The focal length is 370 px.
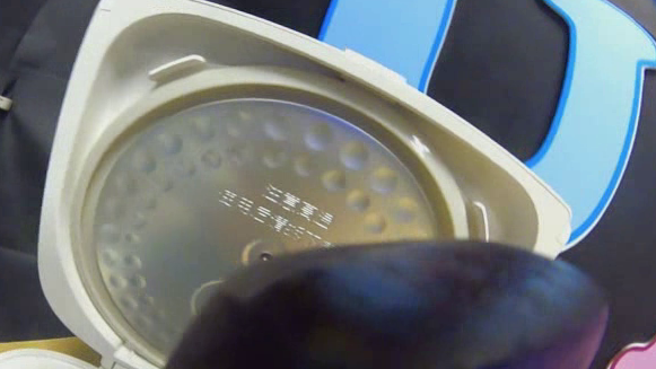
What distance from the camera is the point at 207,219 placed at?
146 mm

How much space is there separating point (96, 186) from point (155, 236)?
0.040 m

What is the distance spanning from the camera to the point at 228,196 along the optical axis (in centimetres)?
14.4

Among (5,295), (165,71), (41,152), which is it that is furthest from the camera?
(5,295)

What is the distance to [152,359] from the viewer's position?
17.4 cm

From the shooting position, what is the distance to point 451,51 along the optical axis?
0.267 metres

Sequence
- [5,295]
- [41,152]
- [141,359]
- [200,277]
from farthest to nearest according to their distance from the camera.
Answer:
[5,295] → [41,152] → [141,359] → [200,277]

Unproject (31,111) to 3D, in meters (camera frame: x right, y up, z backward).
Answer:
(-0.240, 0.082, -0.223)

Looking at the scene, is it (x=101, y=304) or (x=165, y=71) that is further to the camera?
(x=101, y=304)

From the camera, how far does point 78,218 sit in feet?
0.478

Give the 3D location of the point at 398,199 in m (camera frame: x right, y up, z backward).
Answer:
(0.029, -0.006, -0.148)

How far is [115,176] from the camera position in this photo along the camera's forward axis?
0.141 m

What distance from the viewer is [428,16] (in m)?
0.264

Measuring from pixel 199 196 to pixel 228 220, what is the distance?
0.017 m

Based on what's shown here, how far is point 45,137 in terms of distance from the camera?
238mm

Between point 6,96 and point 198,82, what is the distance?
23.2 cm

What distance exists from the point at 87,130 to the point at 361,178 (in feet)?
0.397

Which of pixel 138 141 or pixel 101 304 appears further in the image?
pixel 101 304

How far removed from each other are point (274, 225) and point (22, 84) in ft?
0.843

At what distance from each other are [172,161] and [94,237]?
0.067 metres

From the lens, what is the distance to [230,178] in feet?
0.466

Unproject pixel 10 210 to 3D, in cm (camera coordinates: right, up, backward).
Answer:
(-32.6, -2.3, -26.8)
